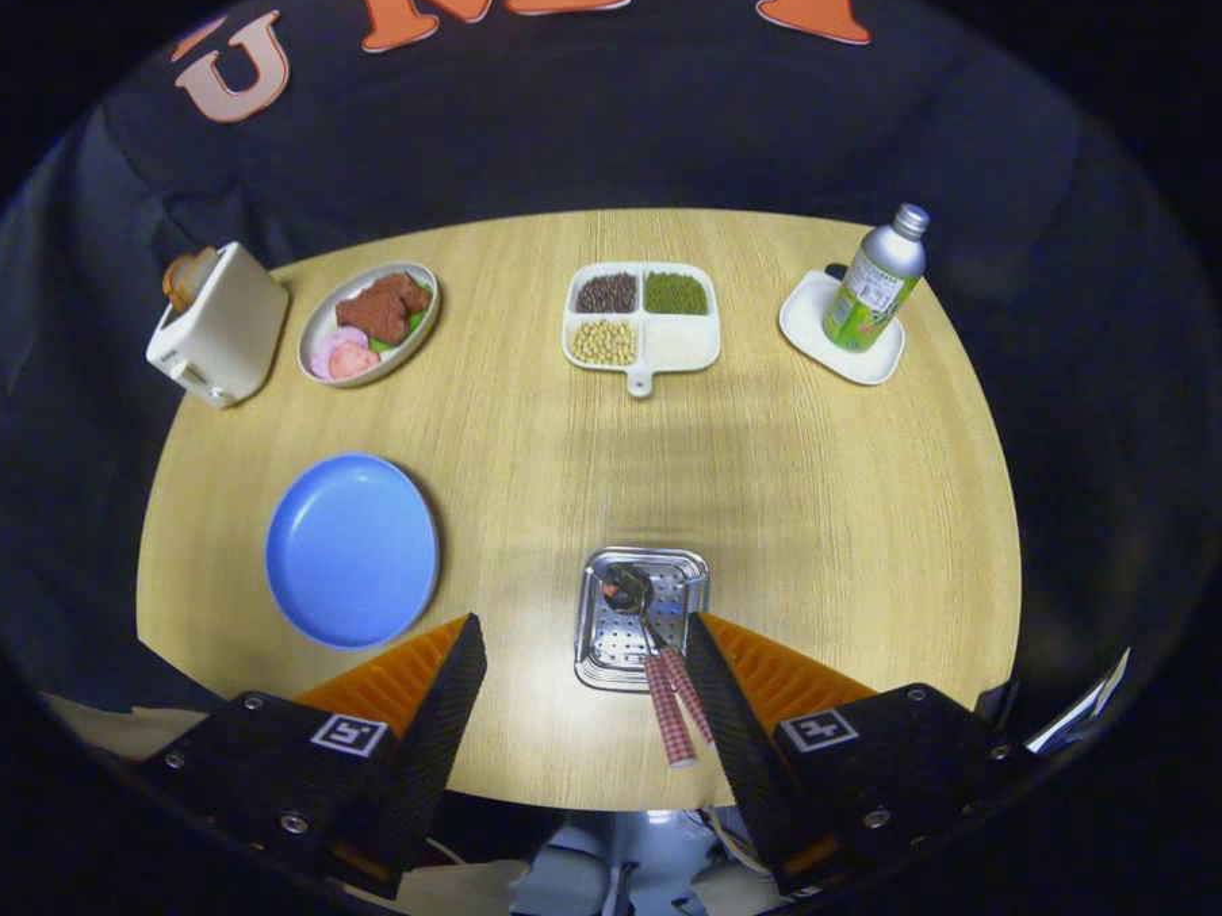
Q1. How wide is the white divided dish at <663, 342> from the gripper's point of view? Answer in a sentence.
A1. The white divided dish at <663, 342> has a width of 157 mm.

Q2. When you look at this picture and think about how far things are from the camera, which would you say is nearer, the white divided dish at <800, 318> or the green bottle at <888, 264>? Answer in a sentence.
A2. Between the white divided dish at <800, 318> and the green bottle at <888, 264>, the one closer to the camera is the green bottle.

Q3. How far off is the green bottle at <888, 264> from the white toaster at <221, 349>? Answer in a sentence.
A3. As the crow flies, the white toaster at <221, 349> to the green bottle at <888, 264> is 703 mm.

